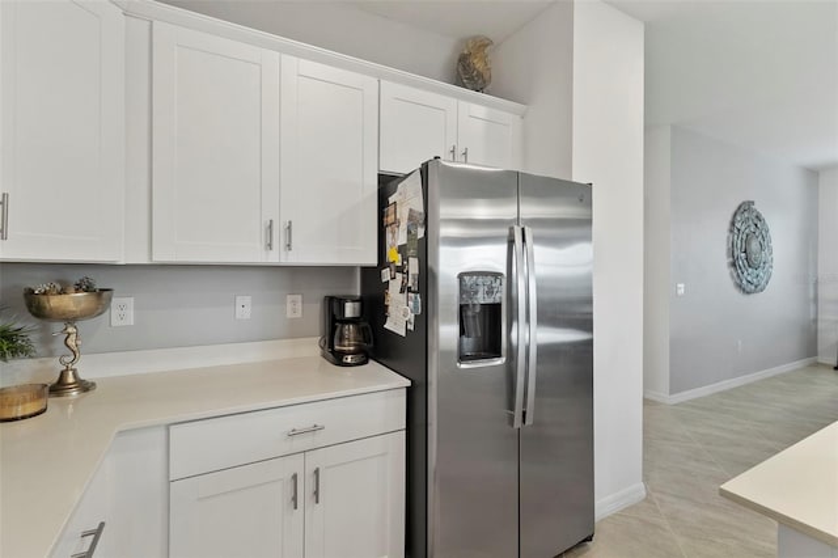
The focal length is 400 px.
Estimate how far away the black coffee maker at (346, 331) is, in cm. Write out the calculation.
Endpoints: (346, 295), (346, 366)
True size ≈ 34.8 cm
Size in the image = 366 - 295 = 71 px
Depth = focal length · true size / size in the image = 400 · 34.8 / 71 = 196.1 cm
